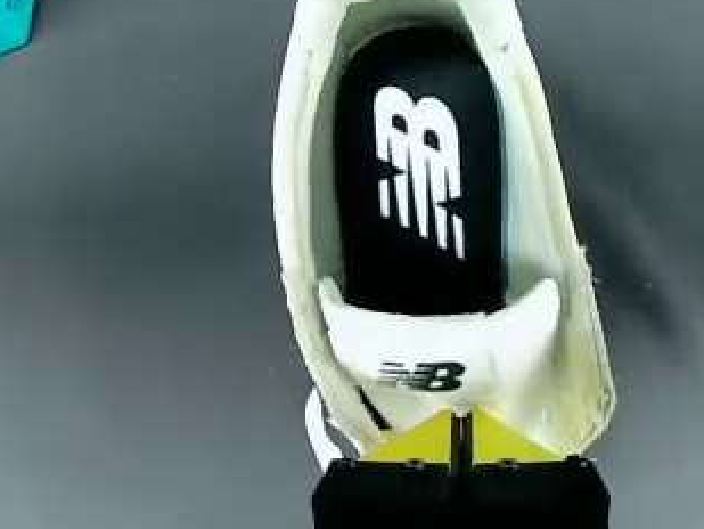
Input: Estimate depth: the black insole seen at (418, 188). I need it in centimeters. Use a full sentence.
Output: The camera sees the black insole seen at (418, 188) at a depth of 16.0 cm.
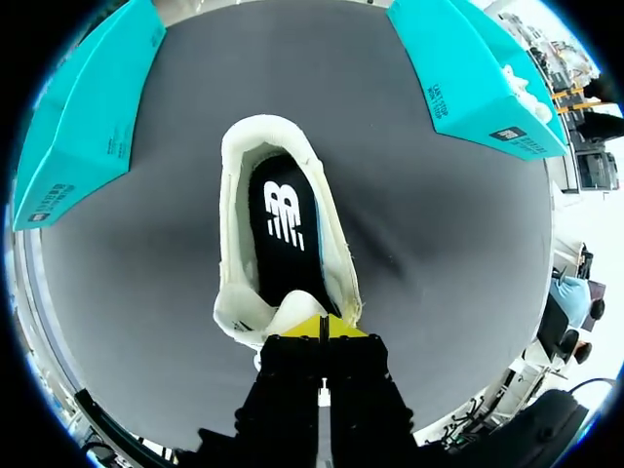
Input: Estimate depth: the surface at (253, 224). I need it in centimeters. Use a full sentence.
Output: The camera sees the surface at (253, 224) at a depth of 16.9 cm.
